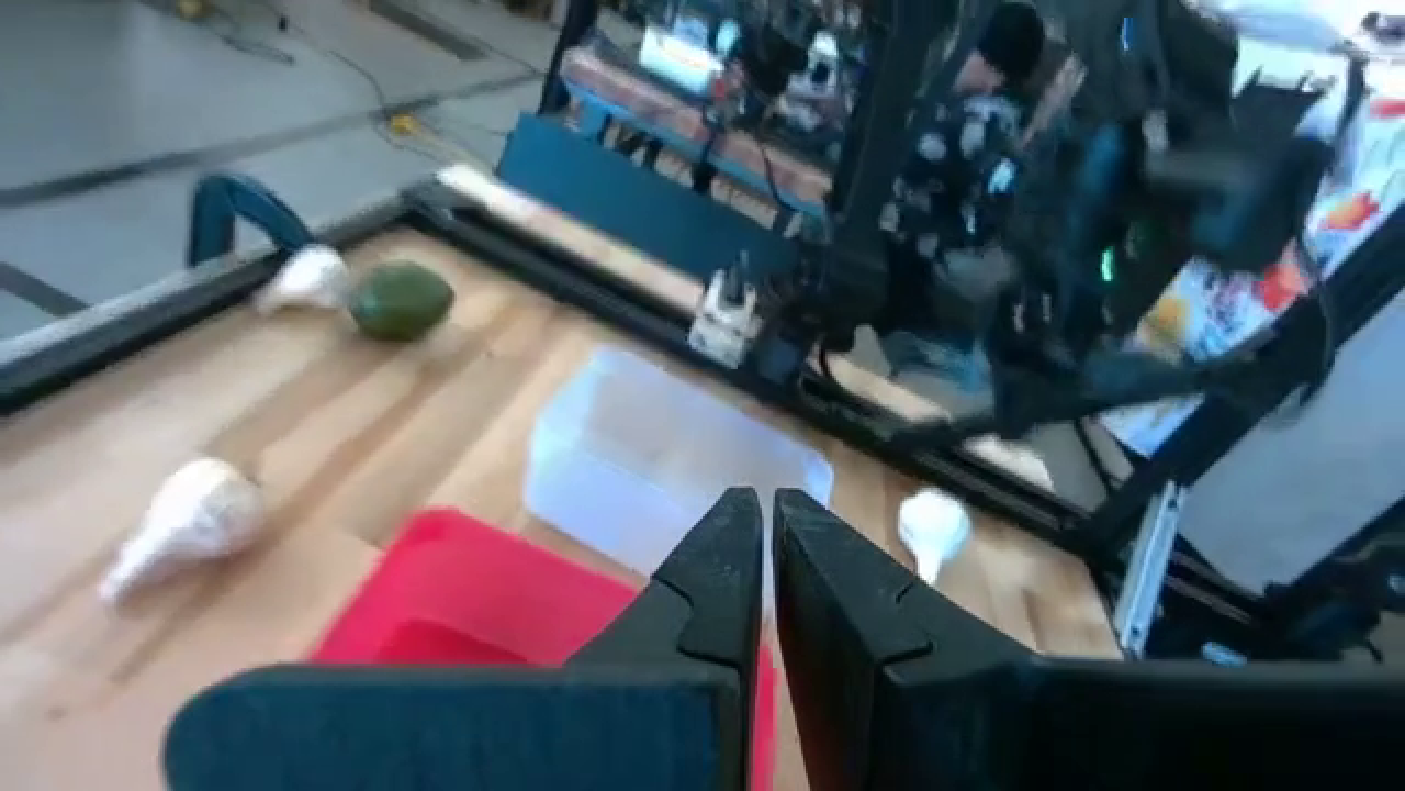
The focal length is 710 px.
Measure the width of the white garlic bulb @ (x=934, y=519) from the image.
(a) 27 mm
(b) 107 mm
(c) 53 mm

(c) 53 mm

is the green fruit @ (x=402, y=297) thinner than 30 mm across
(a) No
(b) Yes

(a) No

